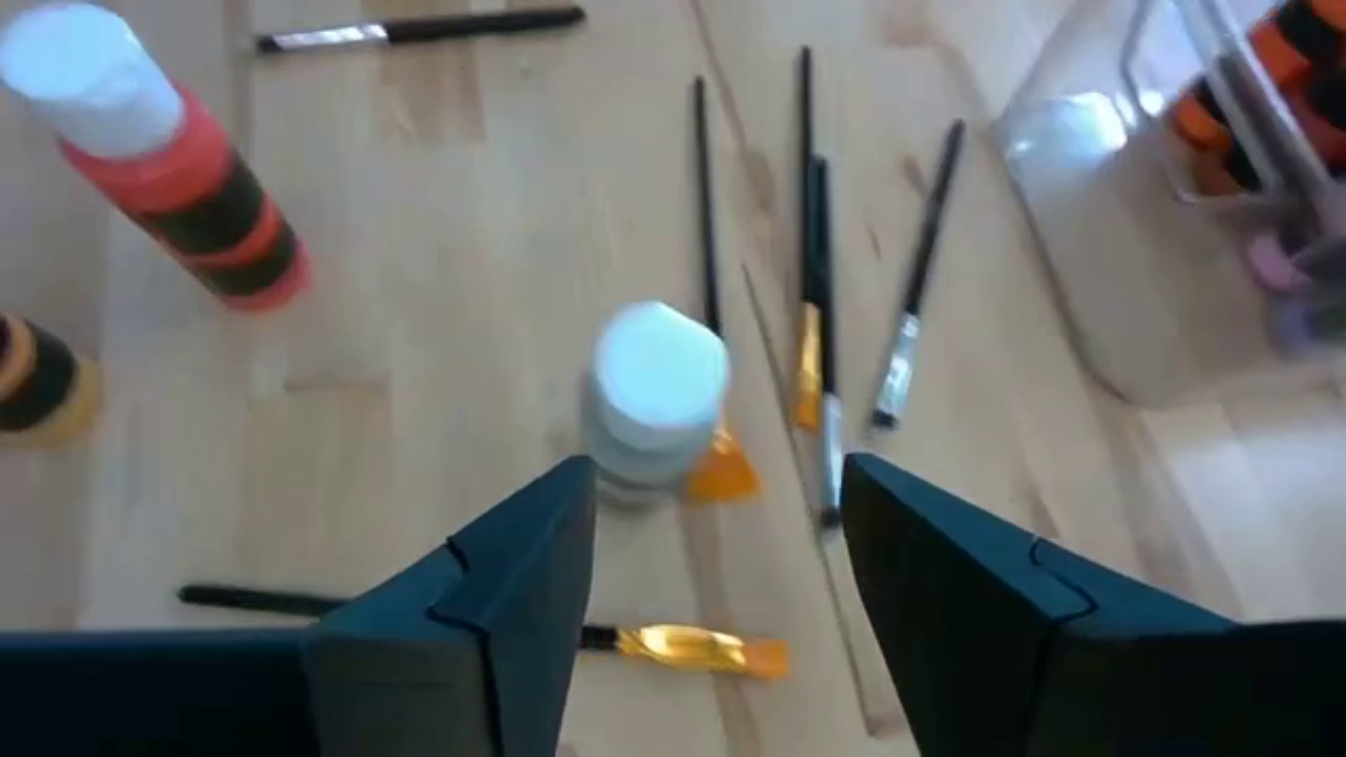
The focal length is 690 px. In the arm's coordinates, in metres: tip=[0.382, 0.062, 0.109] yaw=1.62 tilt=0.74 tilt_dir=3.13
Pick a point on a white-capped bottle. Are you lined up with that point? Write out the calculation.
White-capped bottle: pixel (657, 400)
Where the gripper would land if lowered straight down: (681, 569)
Gap right in the image ≈ -0.012 m
Gap up in the image ≈ 0.023 m
Image right, in the arm's axes = (cos(yaw), sin(yaw)) = (cos(1.62), sin(1.62)) = (-0.049, 0.999)
Image up, in the arm's axes = (-sin(yaw), cos(yaw)) = (-0.999, -0.049)
Move = gap right × image right + gap up × image up = -0.012 × (-0.049, 0.999) + 0.023 × (-0.999, -0.049) = (-0.022, -0.013) m
Target = tip + move = (0.382, 0.062) + (-0.022, -0.013) = (0.360, 0.049) m
Distance to move = √((-0.022)² + (-0.013)²) = 0.026 m
Lined up (within 0.02 m)? 0.026 ≥ 0.02, so no
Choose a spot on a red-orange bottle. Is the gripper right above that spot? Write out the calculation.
Red-orange bottle: pixel (181, 156)
Where the gripper would land if lowered straight down: (681, 569)
Gap right in the image ≈ -0.131 m
Gap up in the image ≈ 0.090 m
Image right, in the arm's axes = (cos(yaw), sin(yaw)) = (cos(1.62), sin(1.62)) = (-0.049, 0.999)
Image up, in the arm's axes = (-sin(yaw), cos(yaw)) = (-0.999, -0.049)
Move = gap right × image right + gap up × image up = -0.131 × (-0.049, 0.999) + 0.090 × (-0.999, -0.049) = (-0.083, -0.135) m
Target = tip + move = (0.382, 0.062) + (-0.083, -0.135) = (0.299, -0.073) m
Distance to move = √((-0.083)² + (-0.135)²) = 0.158 m
Lined up (within 0.02 m)? 0.158 ≥ 0.02, so no
